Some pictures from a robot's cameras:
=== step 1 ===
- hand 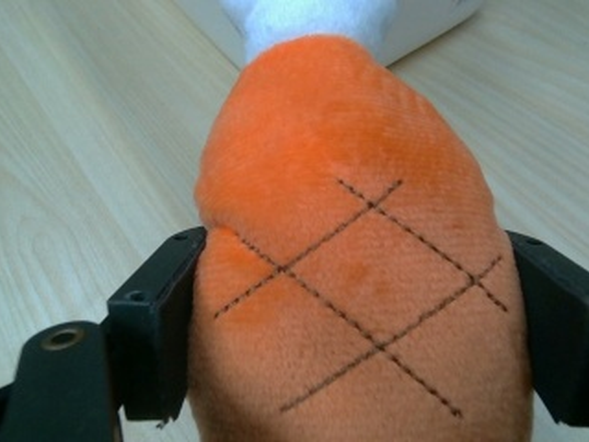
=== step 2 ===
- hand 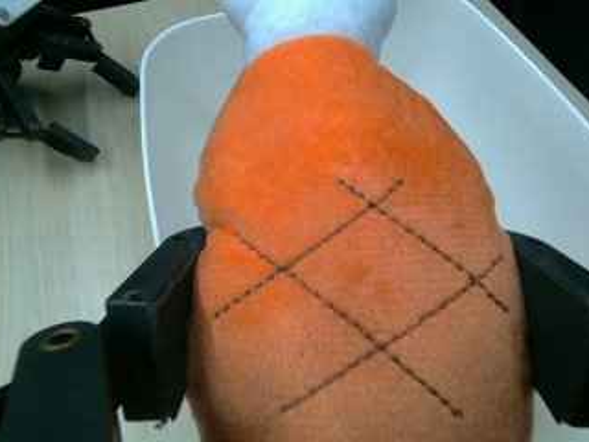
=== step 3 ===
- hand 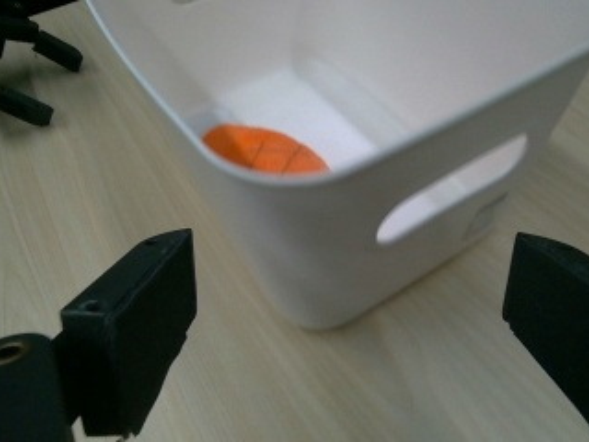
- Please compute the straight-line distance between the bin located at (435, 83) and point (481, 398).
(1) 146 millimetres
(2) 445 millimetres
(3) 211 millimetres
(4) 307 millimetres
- 3
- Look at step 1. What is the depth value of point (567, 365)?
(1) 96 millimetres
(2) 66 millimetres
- 2
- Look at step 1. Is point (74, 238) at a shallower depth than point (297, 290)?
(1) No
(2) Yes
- 1
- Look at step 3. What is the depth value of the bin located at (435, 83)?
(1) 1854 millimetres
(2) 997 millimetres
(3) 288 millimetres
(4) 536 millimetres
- 3
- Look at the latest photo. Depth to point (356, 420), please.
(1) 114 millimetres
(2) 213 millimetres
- 2
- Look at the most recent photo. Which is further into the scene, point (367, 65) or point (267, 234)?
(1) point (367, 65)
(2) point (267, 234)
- 1
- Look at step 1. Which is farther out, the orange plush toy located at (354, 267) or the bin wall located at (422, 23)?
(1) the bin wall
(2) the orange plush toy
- 1
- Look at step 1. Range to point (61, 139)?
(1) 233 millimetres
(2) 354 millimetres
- 1
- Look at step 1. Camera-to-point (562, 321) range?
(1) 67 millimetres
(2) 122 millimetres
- 1
